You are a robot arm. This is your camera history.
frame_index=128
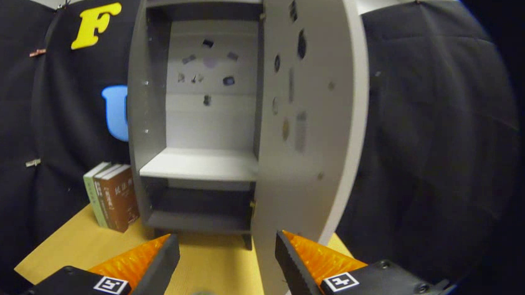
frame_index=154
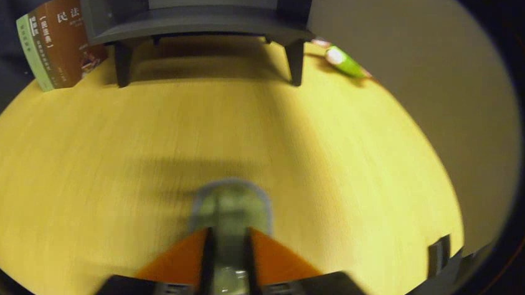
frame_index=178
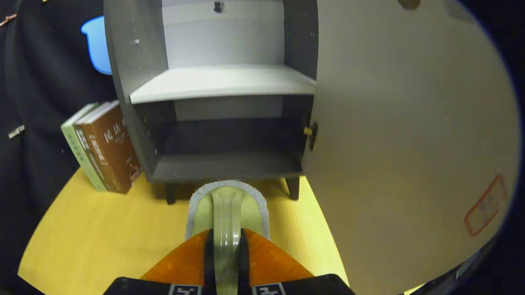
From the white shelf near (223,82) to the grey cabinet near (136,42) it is 20.9 centimetres.
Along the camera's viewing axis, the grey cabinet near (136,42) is 29.6 centimetres out.
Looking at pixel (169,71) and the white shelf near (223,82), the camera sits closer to the white shelf near (223,82).
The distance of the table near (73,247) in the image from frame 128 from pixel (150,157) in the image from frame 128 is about 53.6 centimetres.
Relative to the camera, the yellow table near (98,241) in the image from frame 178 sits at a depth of 33.0 centimetres.
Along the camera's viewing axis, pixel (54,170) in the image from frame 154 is 17.5 centimetres out.
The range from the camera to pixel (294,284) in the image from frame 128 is 9.6 centimetres.
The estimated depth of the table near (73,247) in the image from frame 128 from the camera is 40.6 centimetres.
